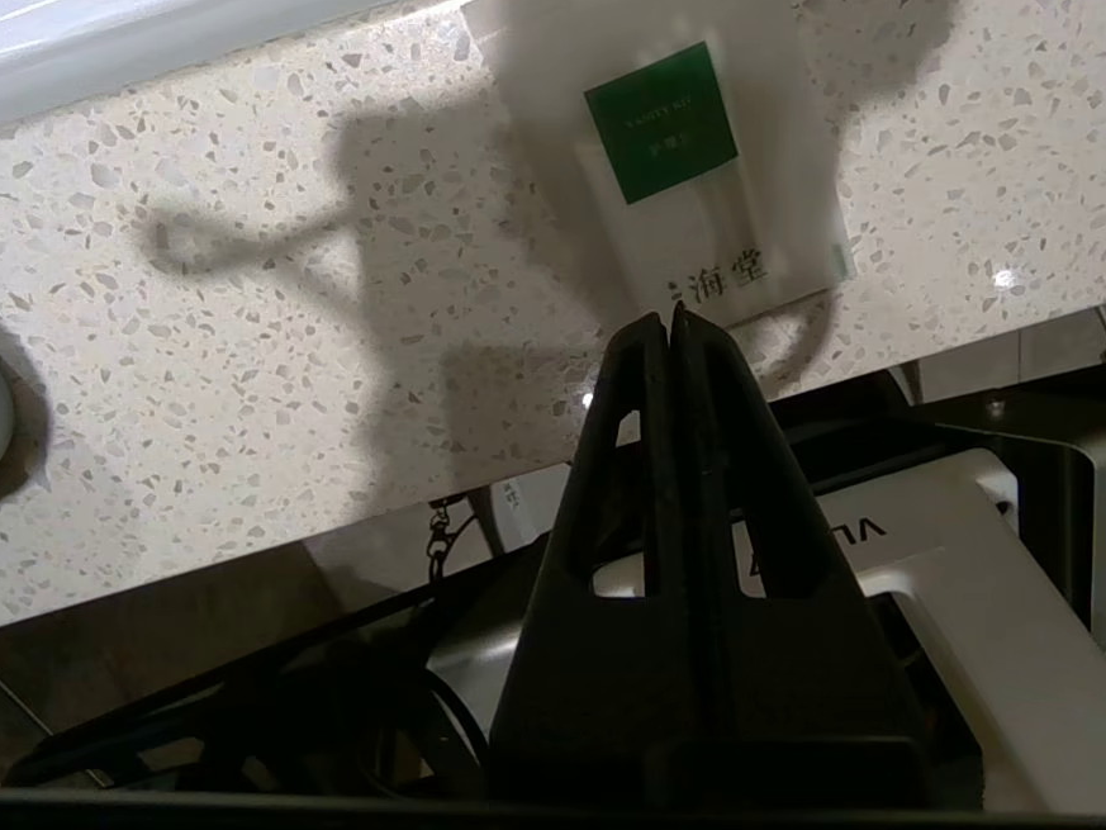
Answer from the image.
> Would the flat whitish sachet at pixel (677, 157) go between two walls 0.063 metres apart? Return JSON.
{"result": true}
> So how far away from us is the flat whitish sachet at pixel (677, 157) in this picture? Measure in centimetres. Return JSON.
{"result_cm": 19.2}
